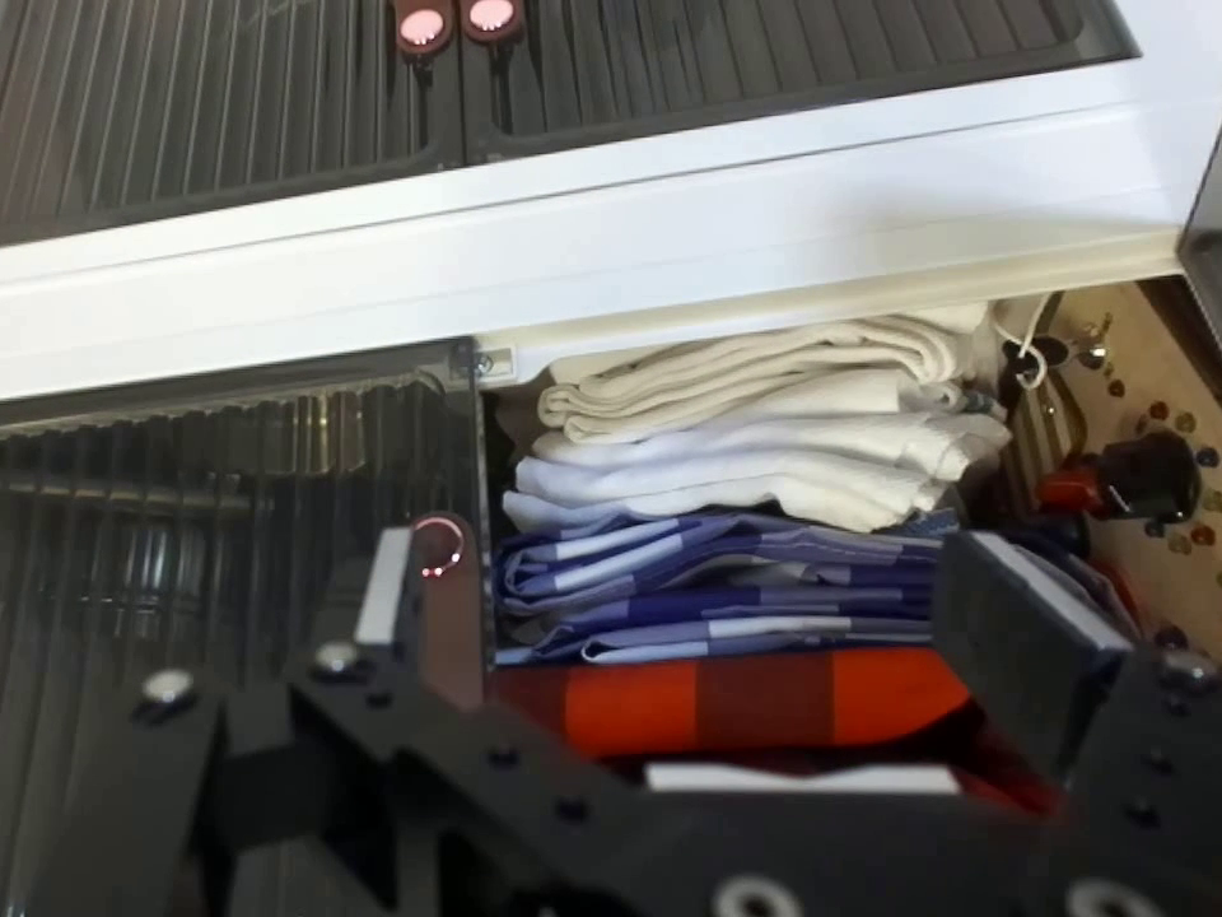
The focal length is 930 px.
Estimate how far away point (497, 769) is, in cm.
8.9
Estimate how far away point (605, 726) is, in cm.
30.4
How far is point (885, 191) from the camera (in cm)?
26.4
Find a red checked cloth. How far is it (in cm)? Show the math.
Location: (765, 702)
Opposite edges: (729, 657), (733, 751)
Size in pixels = sqrt((733 - 729)^2 + (751 - 657)^2) = 94 px
Actual size ≈ 3.0 cm
Distance = focal length * actual size / size in pixels = 930 * 3.0 / 94 = 29.7 cm
